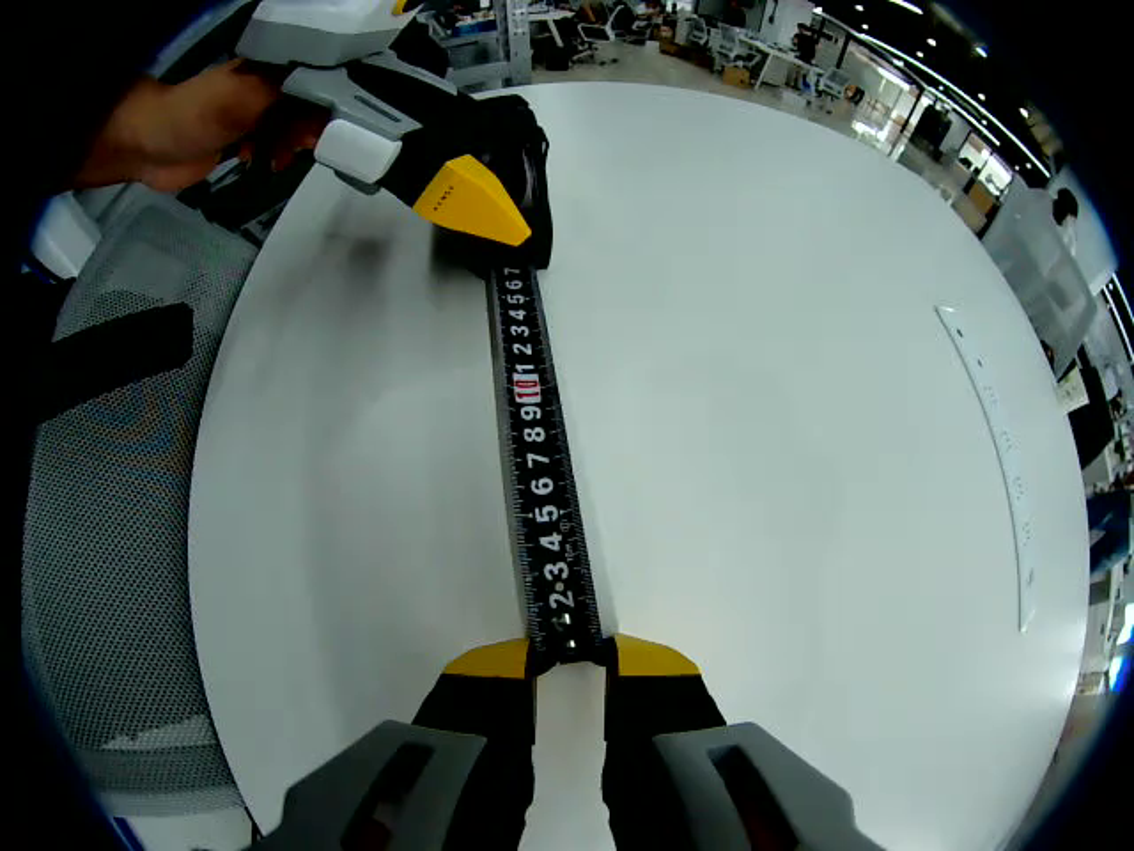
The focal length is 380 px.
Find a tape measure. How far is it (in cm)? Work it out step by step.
Position in the image: (544, 522)
Edges: (503, 472), (569, 461)
Size in pixels = √((569 - 503)² + (472 - 461)²) = 67 px
Physical size ≈ 2.2 cm
Depth = focal length × physical size / size in pixels = 380 × 2.2 / 67 = 12.5 cm
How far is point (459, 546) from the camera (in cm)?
13.8
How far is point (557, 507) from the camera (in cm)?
11.9
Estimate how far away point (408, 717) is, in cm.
11.5
